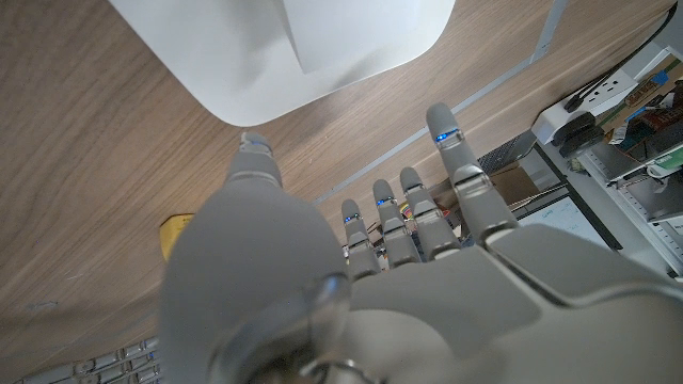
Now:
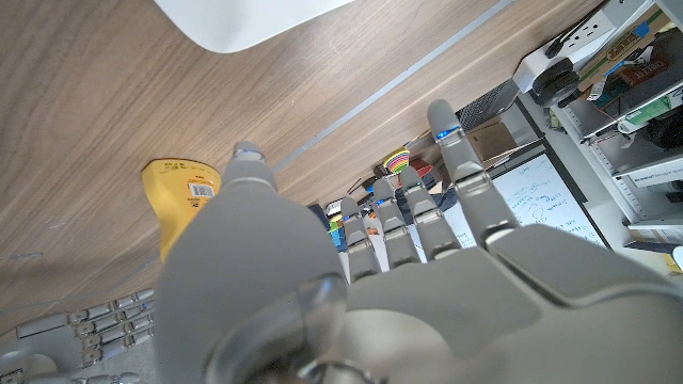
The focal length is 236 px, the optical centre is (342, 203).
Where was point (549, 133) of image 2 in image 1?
[571, 176]
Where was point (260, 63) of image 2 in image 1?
[281, 129]
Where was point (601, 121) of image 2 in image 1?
[627, 164]
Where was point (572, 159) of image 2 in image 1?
[600, 203]
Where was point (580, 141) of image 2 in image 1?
[606, 184]
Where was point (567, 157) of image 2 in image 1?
[594, 201]
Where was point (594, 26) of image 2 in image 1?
[614, 82]
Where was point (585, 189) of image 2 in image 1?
[618, 235]
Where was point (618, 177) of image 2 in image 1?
[655, 223]
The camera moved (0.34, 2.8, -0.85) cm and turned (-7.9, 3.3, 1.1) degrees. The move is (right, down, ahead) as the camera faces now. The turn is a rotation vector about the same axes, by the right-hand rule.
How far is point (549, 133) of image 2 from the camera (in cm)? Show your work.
In image 1: (571, 176)
Lens distortion: small
Corrected for the turn = (571, 176) rotated by (7.9, -3.3, -1.1) degrees = (551, 140)
Shift in y = 140 - 133 = 7 px, too small to triangulate
Estimated depth ≈ 184.3 cm
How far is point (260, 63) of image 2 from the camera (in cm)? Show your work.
In image 1: (281, 129)
Lens distortion: small, but non-square pixels can throw off triangulation
Estimated depth ≈ 24.2 cm
